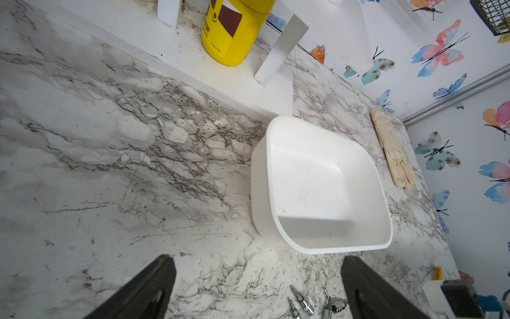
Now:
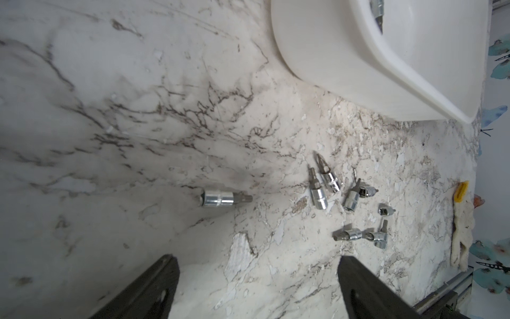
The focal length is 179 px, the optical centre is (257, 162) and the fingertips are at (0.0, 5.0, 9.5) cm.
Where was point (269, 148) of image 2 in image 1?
[260, 293]
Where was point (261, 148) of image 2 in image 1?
[254, 296]
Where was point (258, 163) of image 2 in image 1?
[253, 307]
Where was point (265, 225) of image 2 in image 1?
out of view
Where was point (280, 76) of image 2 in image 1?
[261, 243]
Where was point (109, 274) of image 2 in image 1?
out of view
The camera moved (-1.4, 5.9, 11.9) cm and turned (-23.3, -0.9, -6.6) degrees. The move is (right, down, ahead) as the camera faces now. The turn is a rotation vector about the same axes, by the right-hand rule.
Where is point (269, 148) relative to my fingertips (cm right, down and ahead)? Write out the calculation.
Same point in image 1: (260, 293)
Lens distortion: small, but non-square pixels can throw off triangulation
Estimated depth ≈ 13.1 cm
Right of the camera = (x − centre x) × depth ÷ focal length = (269 − 257) × 13.1 ÷ 179 = 0.9 cm
Down from the camera = (y − centre y) × depth ÷ focal length = (148 − 162) × 13.1 ÷ 179 = -1.0 cm
Offset = (right, down, depth) − fingertips = (0.9, -1.0, 13.1) − (0.0, 5.0, 9.5) = (0.9, -6.0, 3.6) cm
Would closing now pinch that exact spot? no
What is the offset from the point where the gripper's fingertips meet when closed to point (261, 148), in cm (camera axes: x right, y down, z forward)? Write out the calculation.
Same point in image 1: (254, 296)
Lens distortion: small, but non-square pixels can throw off triangulation
Estimated depth ≈ 12.7 cm
Right of the camera = (x − centre x) × depth ÷ focal length = (261 − 257) × 12.7 ÷ 179 = 0.3 cm
Down from the camera = (y − centre y) × depth ÷ focal length = (148 − 162) × 12.7 ÷ 179 = -1.0 cm
Offset = (right, down, depth) − fingertips = (0.3, -1.0, 12.7) − (0.0, 5.0, 9.5) = (0.3, -6.0, 3.2) cm
Would closing now pinch that exact spot? no
